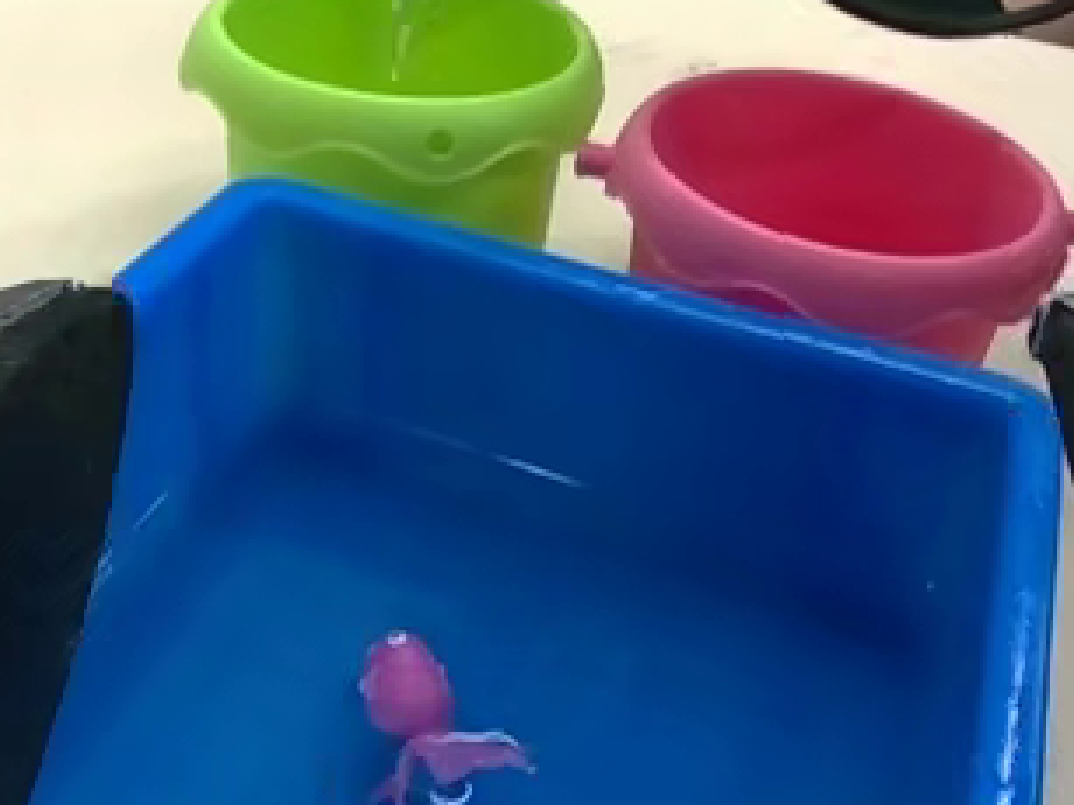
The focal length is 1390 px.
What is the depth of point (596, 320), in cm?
31.3
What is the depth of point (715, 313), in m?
0.307
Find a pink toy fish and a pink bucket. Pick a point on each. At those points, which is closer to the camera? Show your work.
Pink toy fish: pixel (407, 687), depth: about 27.7 cm
Pink bucket: pixel (928, 215), depth: about 39.3 cm
Comparison: 27.7 < 39.3
Closer to the camera: pink toy fish
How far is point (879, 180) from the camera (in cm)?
39.9
